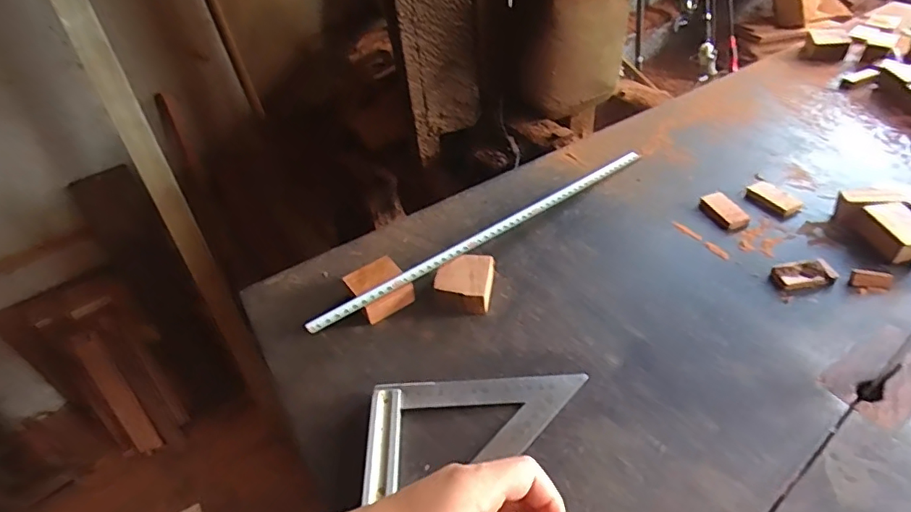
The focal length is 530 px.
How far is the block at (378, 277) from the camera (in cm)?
56.6
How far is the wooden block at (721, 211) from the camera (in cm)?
62.0
